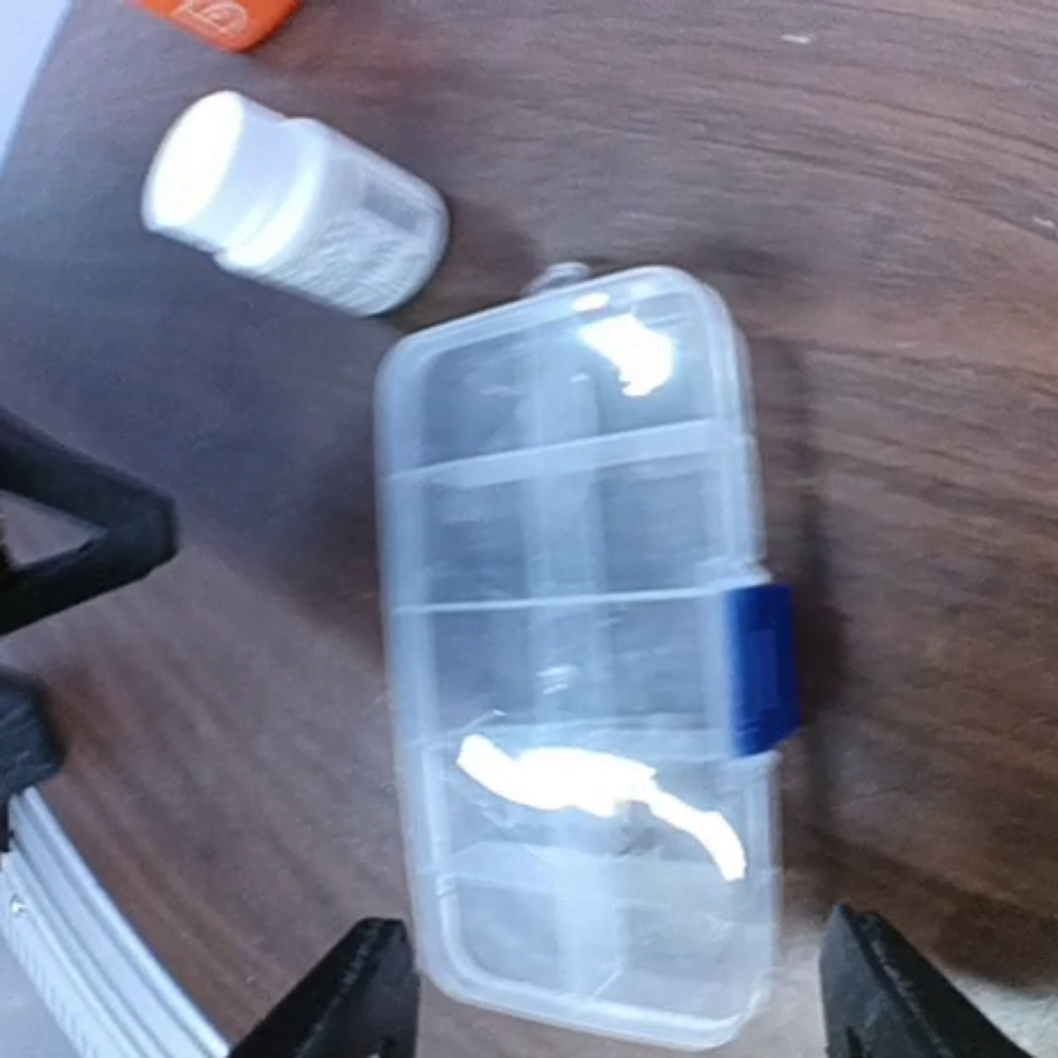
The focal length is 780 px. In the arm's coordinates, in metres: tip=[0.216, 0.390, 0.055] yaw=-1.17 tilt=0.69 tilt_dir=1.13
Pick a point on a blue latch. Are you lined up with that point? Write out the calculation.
Blue latch: pixel (759, 611)
Spot straight below the gripper: (707, 886)
Error right in the image ≈ 0.012 m
Error up in the image ≈ 0.045 m
Image right, in the arm's axes = (cos(yaw), sin(yaw)) = (cos(-1.17), sin(-1.17)) = (0.390, -0.921)
Image up, in the arm's axes = (-sin(yaw), cos(yaw)) = (0.921, 0.390)
Move = error right × image right + error up × image up = 0.012 × (0.390, -0.921) + 0.045 × (0.921, 0.390) = (0.046, 0.006) m
Goal = tip + move = (0.216, 0.390) + (0.046, 0.006) = (0.262, 0.396) m
Distance to move = √(0.046² + 0.006²) = 0.046 m
Lined up (within 0.02 m)? 0.046 ≥ 0.02, so no
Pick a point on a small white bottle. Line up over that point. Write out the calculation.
Small white bottle: pixel (298, 206)
Spot straight below the gripper: (707, 886)
Error right in the image ≈ -0.064 m
Error up in the image ≈ 0.121 m
Image right, in the arm's axes = (cos(yaw), sin(yaw)) = (cos(-1.17), sin(-1.17)) = (0.390, -0.921)
Image up, in the arm's axes = (-sin(yaw), cos(yaw)) = (0.921, 0.390)
Move = error right × image right + error up × image up = -0.064 × (0.390, -0.921) + 0.121 × (0.921, 0.390) = (0.086, 0.106) m
Goal = tip + move = (0.216, 0.390) + (0.086, 0.106) = (0.302, 0.496) m
Distance to move = √(0.086² + 0.106²) = 0.136 m
Lined up already (within 0.02 m)? 0.136 ≥ 0.02, so no
